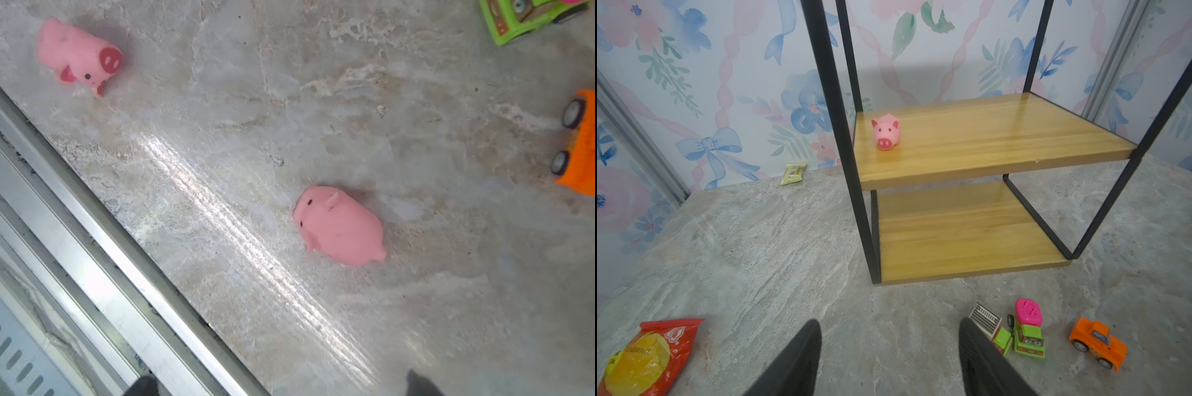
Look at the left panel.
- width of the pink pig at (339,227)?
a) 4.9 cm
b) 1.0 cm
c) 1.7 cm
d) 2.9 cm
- d
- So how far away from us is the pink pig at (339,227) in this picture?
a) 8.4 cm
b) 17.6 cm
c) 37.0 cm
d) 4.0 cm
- b
